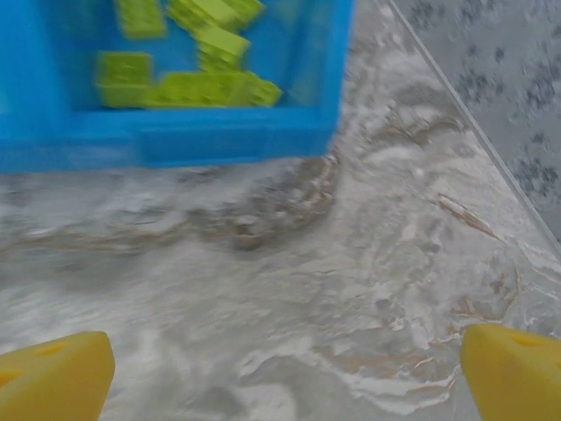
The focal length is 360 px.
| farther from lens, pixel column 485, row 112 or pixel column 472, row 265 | Pixel column 485, row 112 |
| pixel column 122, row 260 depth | 20.6 centimetres |
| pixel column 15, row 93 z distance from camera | 16.0 centimetres |
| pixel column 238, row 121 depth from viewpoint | 19.5 centimetres |
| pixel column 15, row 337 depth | 18.0 centimetres |
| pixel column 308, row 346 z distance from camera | 20.0 centimetres |
